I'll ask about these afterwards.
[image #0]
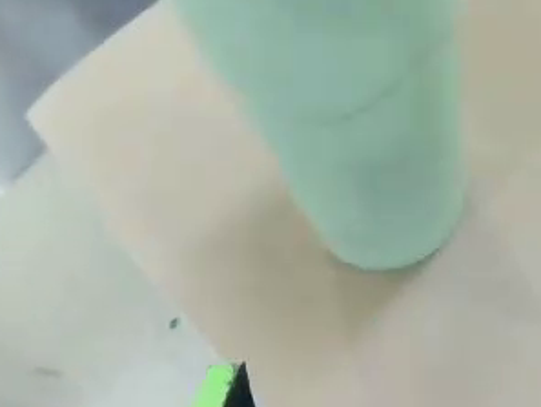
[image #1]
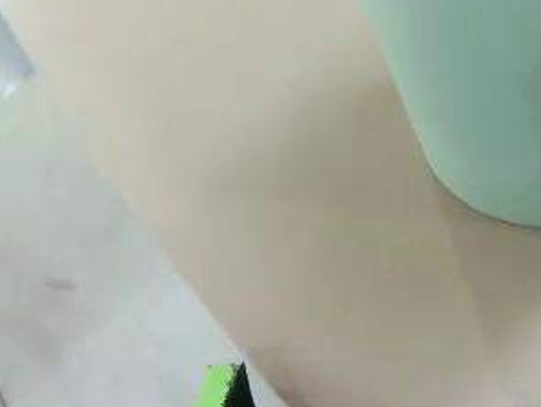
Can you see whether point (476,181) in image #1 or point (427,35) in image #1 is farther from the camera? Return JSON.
{"estimate": "point (476,181) in image #1"}
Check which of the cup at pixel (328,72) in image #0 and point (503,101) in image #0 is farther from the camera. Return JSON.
{"estimate": "point (503,101) in image #0"}
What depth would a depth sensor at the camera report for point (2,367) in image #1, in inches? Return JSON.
{"estimate_in": 51.4}
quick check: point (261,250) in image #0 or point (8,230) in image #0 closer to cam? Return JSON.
{"estimate": "point (261,250) in image #0"}
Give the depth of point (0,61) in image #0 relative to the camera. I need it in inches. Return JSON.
{"estimate_in": 85.4}
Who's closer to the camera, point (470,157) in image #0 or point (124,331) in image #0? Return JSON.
{"estimate": "point (470,157) in image #0"}
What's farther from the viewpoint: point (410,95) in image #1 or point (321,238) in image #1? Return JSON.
{"estimate": "point (321,238) in image #1"}
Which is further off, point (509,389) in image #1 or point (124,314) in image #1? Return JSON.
{"estimate": "point (124,314) in image #1"}
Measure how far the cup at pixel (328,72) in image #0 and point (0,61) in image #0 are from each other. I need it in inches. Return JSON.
{"estimate_in": 89.2}
